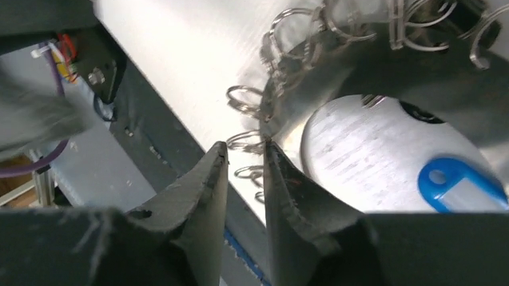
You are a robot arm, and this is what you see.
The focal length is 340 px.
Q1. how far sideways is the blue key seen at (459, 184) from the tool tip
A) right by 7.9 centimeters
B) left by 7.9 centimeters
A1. A) right by 7.9 centimeters

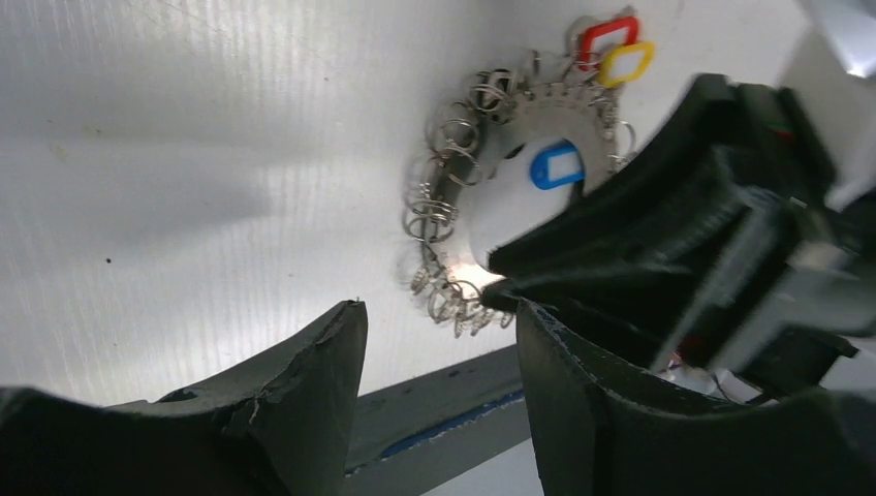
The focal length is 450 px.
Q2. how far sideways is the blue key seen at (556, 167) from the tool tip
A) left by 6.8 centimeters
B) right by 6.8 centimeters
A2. B) right by 6.8 centimeters

